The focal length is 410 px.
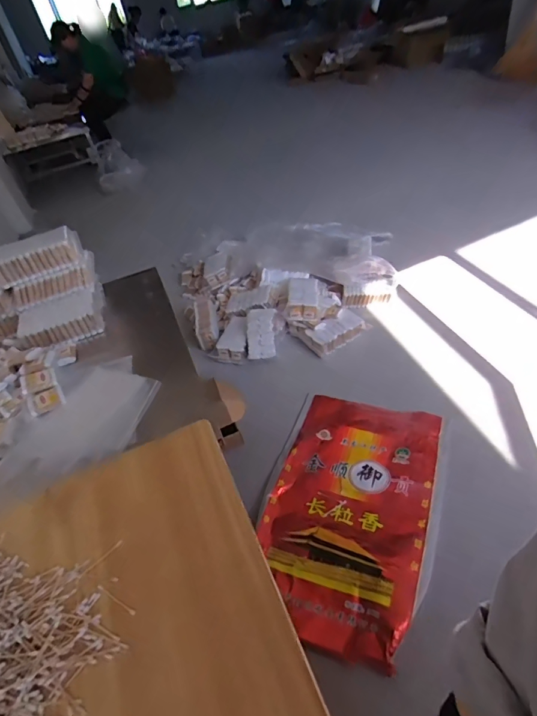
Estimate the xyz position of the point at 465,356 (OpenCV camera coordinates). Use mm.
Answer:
(688, -5, 1448)

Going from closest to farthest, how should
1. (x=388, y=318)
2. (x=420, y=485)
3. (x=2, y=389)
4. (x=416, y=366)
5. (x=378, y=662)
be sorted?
1. (x=378, y=662)
2. (x=2, y=389)
3. (x=420, y=485)
4. (x=416, y=366)
5. (x=388, y=318)

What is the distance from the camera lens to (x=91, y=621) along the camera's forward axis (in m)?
0.533

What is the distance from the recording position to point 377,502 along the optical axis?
113.1cm

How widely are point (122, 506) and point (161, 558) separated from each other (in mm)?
104

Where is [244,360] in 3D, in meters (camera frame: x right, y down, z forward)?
(-0.096, 0.008, 1.639)

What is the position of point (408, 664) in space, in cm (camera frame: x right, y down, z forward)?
(28.3, 62.1, 84.0)

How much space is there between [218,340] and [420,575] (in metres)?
1.095

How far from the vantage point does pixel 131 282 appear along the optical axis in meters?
1.326

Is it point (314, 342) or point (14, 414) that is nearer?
point (14, 414)

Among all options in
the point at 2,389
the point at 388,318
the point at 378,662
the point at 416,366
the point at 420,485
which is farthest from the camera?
the point at 388,318

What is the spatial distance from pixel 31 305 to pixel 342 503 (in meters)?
1.049

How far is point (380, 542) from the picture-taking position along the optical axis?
104.4 centimetres

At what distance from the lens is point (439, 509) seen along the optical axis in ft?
3.458

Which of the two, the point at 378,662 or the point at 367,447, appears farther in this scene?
the point at 367,447

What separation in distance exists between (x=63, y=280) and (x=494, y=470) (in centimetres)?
130.7

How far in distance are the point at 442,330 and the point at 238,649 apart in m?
1.376

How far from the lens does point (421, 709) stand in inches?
30.90

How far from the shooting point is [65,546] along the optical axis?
60.6cm

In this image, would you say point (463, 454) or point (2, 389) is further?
point (463, 454)

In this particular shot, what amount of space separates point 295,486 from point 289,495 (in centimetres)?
3.6

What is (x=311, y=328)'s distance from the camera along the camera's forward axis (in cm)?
165.6

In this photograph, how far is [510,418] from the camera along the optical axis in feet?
3.975
